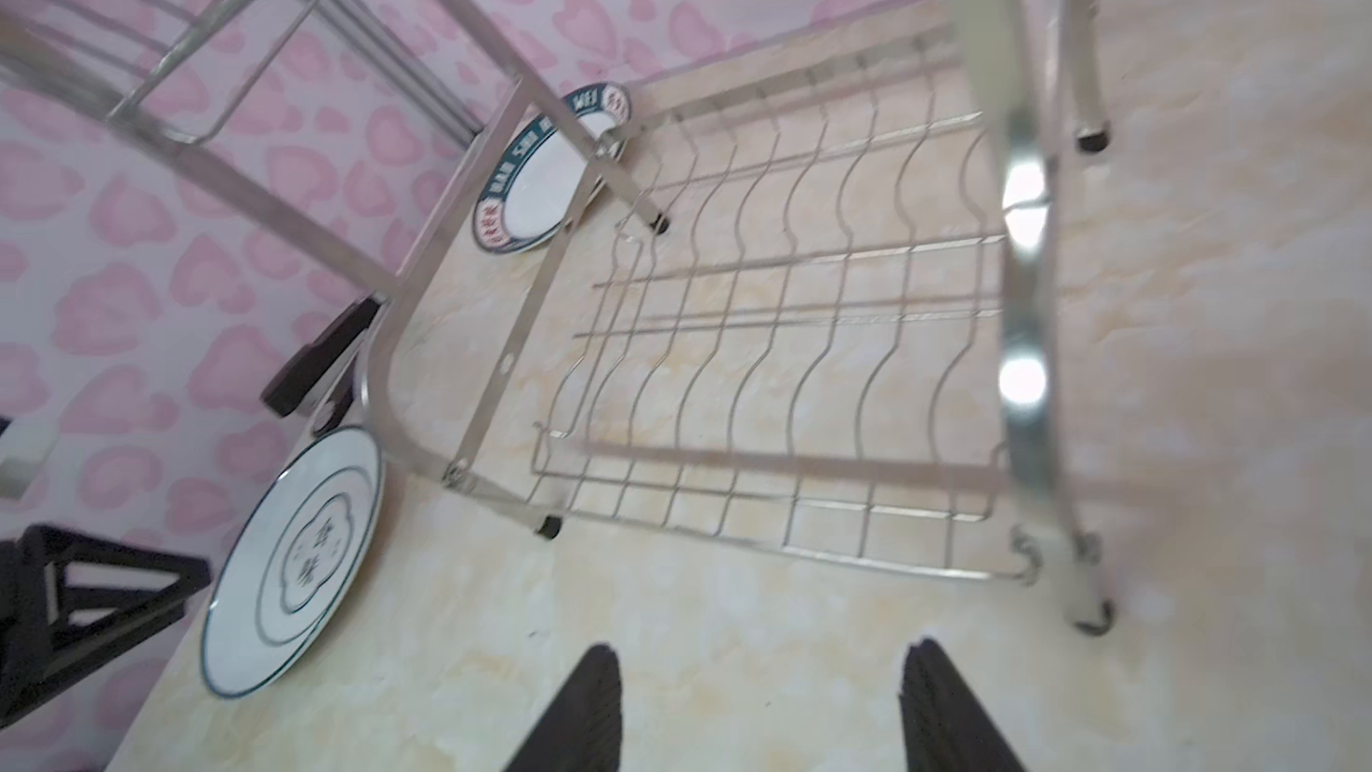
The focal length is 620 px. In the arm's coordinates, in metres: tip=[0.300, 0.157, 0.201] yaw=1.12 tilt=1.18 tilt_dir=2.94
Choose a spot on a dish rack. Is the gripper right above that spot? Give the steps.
Dish rack: at (830, 237)
Spot straight below the gripper: (1014, 760)
Offset right in the picture ≈ -0.048 m
Offset up in the picture ≈ 0.268 m
Picture right, in the arm's axes = (cos(yaw), sin(yaw)) = (cos(1.12), sin(1.12)) = (0.436, 0.900)
Picture up, in the arm's axes = (-sin(yaw), cos(yaw)) = (-0.900, 0.436)
Move = offset right · picture right + offset up · picture up = -0.048 · (0.436, 0.900) + 0.268 · (-0.900, 0.436) = (-0.262, 0.074) m
New position = tip + move = (0.300, 0.157) + (-0.262, 0.074) = (0.038, 0.231) m
Length of the move = √((-0.262)² + 0.074²) = 0.272 m
Lined up (within 0.02 m)? 0.272 ≥ 0.02, so no
